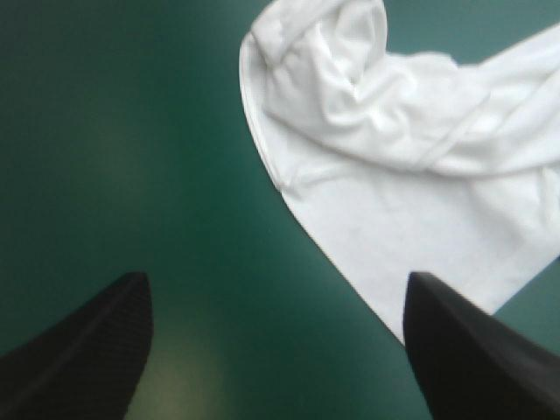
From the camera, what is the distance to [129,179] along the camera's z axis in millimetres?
427

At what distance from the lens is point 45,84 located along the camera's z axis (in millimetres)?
472

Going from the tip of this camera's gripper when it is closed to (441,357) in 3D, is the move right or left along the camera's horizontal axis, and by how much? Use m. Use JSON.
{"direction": "right", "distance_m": 0.035}

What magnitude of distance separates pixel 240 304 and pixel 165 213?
113 mm

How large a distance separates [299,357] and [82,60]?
37.9 cm

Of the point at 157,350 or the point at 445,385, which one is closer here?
the point at 445,385

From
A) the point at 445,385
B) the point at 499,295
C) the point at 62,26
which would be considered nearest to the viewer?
the point at 445,385

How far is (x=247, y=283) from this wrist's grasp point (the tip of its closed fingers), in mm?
271

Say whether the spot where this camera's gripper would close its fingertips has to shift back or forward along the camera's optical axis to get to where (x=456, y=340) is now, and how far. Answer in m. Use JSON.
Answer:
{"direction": "back", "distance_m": 0.030}

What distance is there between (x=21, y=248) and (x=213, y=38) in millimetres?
286

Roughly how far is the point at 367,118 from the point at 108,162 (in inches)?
10.15

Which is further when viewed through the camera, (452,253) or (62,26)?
(62,26)

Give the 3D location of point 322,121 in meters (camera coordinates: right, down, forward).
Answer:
(0.043, -0.064, 0.409)

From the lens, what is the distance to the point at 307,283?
37.6 cm

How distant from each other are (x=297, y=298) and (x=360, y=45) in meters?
0.252

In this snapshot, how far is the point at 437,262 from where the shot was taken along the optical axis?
359mm

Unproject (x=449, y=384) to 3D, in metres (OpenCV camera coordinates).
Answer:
(0.037, 0.042, 0.094)

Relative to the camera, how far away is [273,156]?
412 mm

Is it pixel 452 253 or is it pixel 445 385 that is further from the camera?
pixel 452 253

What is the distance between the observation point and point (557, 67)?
15.73 inches

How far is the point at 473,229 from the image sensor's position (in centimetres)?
36.4

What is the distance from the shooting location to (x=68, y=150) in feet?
1.460

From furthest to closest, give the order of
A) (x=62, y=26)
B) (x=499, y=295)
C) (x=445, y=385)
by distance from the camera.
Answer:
(x=62, y=26)
(x=499, y=295)
(x=445, y=385)

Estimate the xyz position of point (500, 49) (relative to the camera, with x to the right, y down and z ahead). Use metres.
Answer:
(0.212, -0.131, 0.413)

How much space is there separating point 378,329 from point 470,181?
0.149m

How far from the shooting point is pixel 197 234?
0.403 m

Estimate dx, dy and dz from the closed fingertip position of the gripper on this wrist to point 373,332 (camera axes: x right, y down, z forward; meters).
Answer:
(0.078, 0.087, 0.237)
